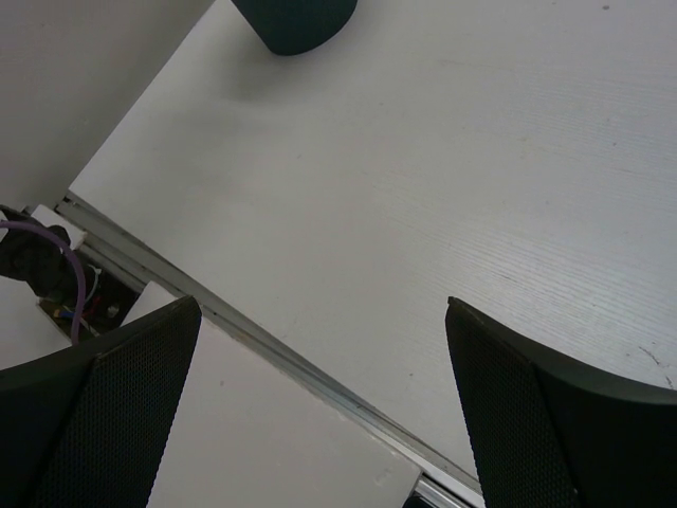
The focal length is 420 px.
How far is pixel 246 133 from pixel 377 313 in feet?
1.150

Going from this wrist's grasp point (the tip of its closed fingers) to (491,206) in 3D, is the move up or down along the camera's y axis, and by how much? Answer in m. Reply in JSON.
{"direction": "up", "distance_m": 0.067}

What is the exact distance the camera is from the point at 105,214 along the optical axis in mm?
664

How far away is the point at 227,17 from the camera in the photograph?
768 mm

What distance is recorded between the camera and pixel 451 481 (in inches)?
12.40

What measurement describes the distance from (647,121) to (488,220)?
6.40 inches

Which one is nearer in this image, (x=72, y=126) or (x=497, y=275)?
(x=497, y=275)

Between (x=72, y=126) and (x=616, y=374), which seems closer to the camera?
(x=616, y=374)

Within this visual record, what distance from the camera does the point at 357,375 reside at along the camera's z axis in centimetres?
37.8

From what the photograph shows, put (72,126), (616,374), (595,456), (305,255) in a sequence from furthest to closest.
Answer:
(72,126), (305,255), (616,374), (595,456)

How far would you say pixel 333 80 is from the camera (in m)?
0.566

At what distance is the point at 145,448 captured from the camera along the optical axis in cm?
11.0

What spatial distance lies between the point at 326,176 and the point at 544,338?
0.295 m

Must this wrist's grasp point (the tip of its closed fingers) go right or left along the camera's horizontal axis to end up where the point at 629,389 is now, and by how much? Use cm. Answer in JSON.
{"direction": "right", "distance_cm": 5.7}

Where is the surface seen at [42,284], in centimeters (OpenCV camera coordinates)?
(-36.2, 2.9, 50.1)

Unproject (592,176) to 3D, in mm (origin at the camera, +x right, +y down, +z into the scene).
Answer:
(226, -75, 365)

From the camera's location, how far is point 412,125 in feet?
1.560

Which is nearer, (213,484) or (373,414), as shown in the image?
(373,414)

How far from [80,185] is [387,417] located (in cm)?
68.8

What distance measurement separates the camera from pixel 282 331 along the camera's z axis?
1.412 feet

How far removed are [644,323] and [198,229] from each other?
0.492m

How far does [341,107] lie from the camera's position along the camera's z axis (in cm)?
53.8

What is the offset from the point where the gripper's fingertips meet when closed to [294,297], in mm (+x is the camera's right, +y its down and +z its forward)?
(-41, 23, 293)

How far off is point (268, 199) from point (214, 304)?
14.4 cm

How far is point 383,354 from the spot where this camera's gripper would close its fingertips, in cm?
24.1

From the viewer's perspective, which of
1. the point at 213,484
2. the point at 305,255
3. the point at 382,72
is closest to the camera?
the point at 213,484

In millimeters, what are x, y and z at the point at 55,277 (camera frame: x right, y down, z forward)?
(-350, 21, 506)
